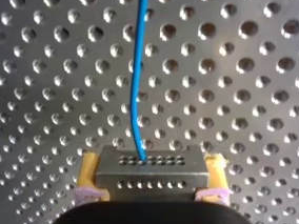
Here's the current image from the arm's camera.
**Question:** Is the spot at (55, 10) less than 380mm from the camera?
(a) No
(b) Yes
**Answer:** b

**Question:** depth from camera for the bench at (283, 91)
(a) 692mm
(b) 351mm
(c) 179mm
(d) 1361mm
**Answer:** c

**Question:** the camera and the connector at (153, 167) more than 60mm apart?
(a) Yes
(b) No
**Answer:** a

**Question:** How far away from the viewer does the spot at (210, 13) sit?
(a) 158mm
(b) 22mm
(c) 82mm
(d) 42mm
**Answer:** a

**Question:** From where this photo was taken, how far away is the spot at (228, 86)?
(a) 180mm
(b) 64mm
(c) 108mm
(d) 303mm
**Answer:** a

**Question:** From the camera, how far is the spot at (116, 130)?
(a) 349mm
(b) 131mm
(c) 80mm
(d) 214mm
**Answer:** d

